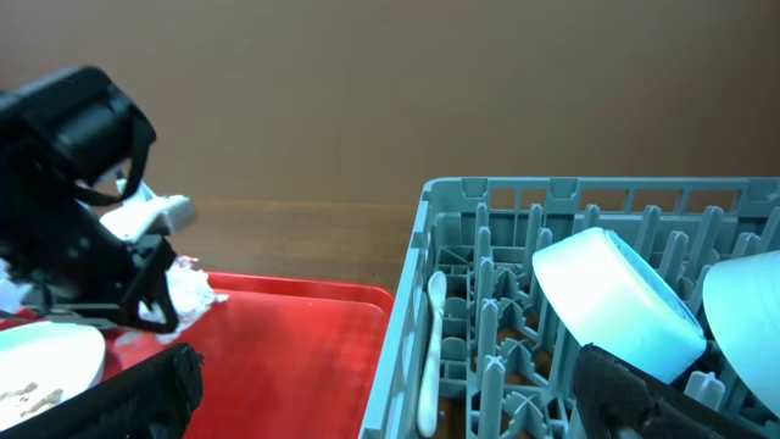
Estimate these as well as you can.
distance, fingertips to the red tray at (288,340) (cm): 31.0
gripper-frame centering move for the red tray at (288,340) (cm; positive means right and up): -9.6, -19.3
